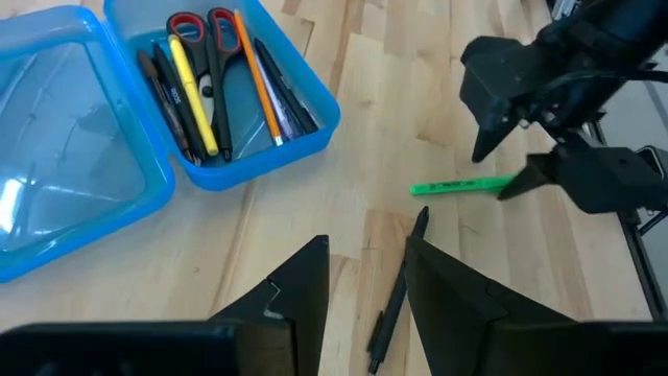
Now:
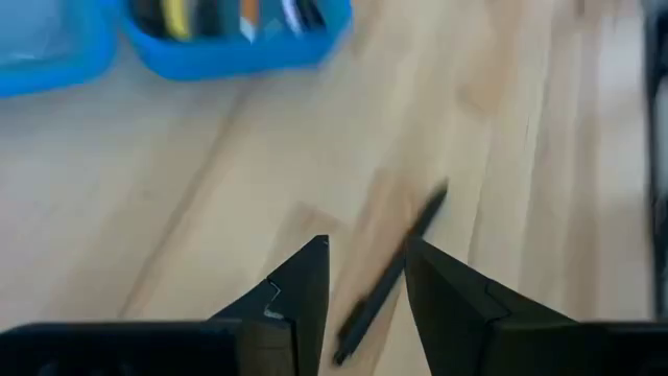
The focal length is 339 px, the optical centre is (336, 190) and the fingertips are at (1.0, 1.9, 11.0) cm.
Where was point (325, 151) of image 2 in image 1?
[323, 207]
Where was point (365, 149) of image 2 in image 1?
[354, 198]
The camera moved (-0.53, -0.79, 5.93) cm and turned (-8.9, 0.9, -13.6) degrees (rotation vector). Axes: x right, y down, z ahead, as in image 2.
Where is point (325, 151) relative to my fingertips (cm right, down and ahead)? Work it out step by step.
In image 1: (323, 207)
Lens distortion: small
Corrected for the turn = (323, 207) rotated by (8.9, -0.9, 13.6) degrees = (320, 150)
Parallax in x = 320 - 325 = -5 px, too small to triangulate
Depth ≈ 23.8 cm
Right of the camera = (x - centre x) * depth / focal length = (325 - 336) * 23.8 / 339 = -0.8 cm
Down from the camera = (y - centre y) * depth / focal length = (151 - 190) * 23.8 / 339 = -2.7 cm
From the fingertips = (right, down, depth) - fingertips = (-0.8, -2.7, 23.8) - (1.0, 1.9, 11.0) = (-1.8, -4.6, 12.8) cm
Would closing now pinch that exact spot? no
